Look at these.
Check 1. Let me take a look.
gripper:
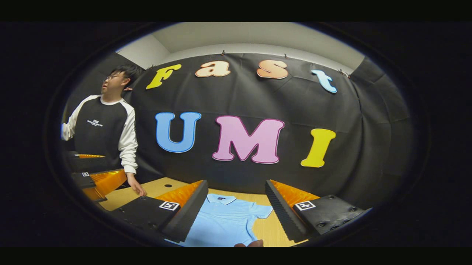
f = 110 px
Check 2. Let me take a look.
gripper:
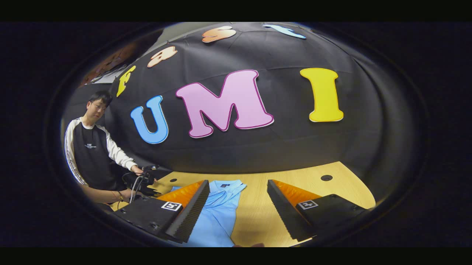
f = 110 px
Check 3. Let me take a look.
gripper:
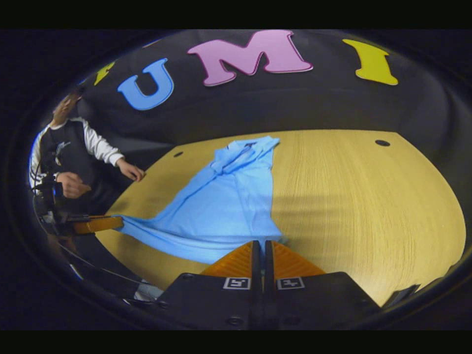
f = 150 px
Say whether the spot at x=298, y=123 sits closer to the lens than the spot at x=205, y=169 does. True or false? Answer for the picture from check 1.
True

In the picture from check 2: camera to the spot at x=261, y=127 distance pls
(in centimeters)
About 41.8 cm

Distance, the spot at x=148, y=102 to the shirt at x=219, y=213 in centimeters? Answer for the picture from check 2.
About 66.6 cm

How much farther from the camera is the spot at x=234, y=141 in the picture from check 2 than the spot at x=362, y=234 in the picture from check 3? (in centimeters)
31.8 cm

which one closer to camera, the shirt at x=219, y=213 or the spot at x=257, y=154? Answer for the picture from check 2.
The shirt at x=219, y=213

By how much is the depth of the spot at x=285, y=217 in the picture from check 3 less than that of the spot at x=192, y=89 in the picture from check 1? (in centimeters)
28.4 cm

